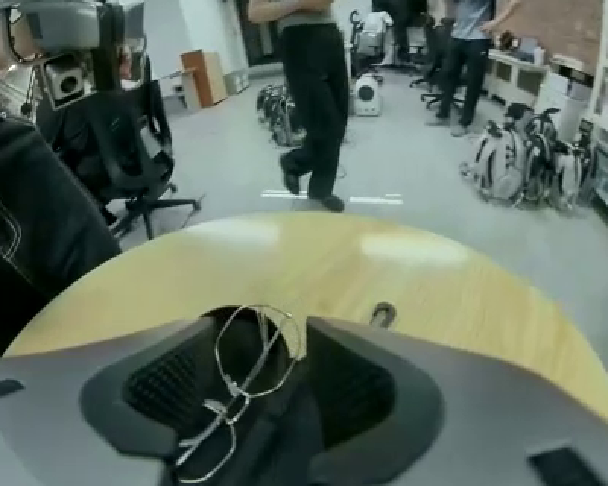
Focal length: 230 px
which farther point [183, 0] vs point [210, 5]: point [210, 5]
point [183, 0] to point [237, 135] dist (meters): 2.75
point [324, 249] camera depth (meters): 0.22
deeper of point [237, 135] and point [175, 252]: point [237, 135]
